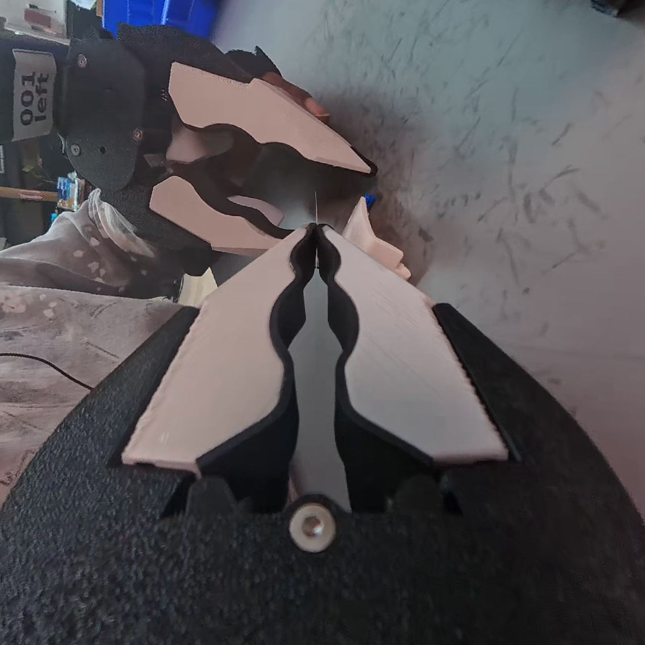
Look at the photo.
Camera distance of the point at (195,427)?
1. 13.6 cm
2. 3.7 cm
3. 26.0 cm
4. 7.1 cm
4.
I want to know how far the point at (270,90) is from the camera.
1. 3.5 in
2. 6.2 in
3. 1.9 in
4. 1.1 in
2.
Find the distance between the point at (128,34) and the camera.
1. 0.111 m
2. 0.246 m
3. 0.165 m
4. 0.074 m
3.
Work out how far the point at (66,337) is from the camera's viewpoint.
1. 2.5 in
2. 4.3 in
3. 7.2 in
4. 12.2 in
4.
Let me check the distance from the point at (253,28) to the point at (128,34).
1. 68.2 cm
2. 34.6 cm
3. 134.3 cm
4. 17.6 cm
4.
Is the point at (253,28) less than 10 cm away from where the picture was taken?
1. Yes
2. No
2.
